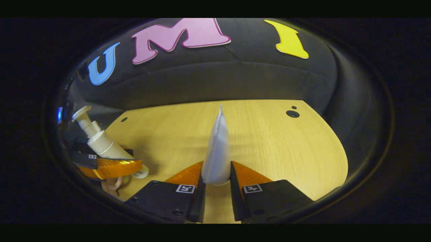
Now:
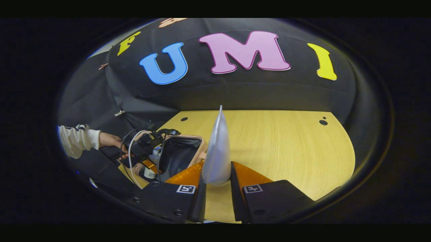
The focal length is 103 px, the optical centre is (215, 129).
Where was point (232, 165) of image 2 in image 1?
on the gripper
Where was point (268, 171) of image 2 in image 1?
hidden
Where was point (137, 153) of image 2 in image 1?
moved
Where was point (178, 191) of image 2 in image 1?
on the gripper
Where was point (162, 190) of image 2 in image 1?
on the gripper
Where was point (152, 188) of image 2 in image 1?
on the gripper
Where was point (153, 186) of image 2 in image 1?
on the gripper
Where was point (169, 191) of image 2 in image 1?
on the gripper
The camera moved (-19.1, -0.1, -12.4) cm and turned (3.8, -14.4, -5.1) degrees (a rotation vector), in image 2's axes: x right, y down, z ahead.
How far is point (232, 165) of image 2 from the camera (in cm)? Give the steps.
In image 1: it moves with the camera, so can't triangulate
Depth by eye ≈ 13.3 cm
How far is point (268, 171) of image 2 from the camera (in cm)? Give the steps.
In image 1: hidden, so can't triangulate
Depth by eye ≈ 27.4 cm
